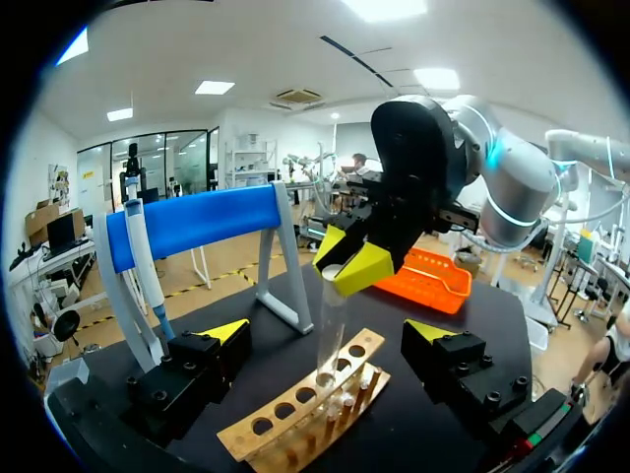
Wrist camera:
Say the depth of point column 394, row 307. Maybe 45.7 centimeters.
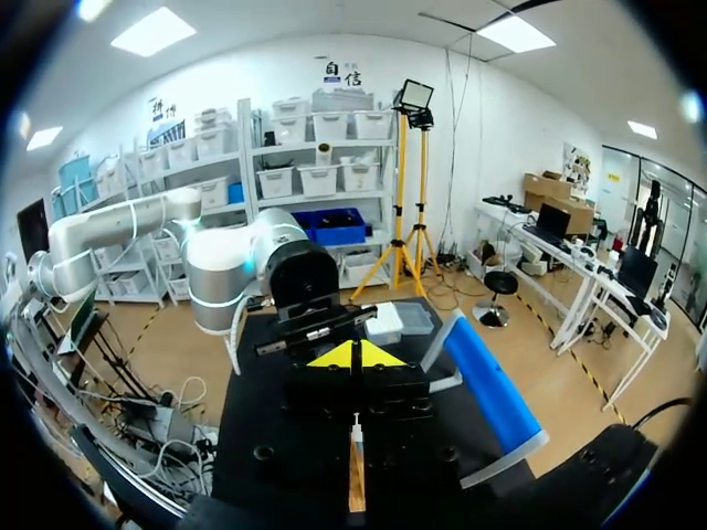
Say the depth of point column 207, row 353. Maybe 144.9 centimeters.
